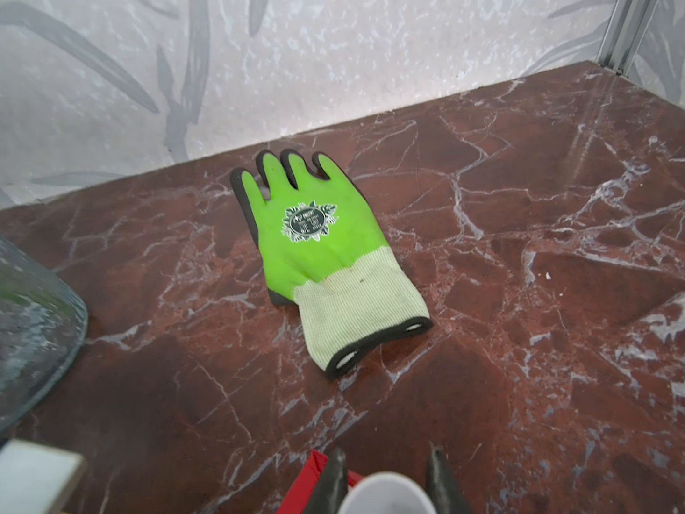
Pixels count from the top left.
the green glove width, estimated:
9.2cm
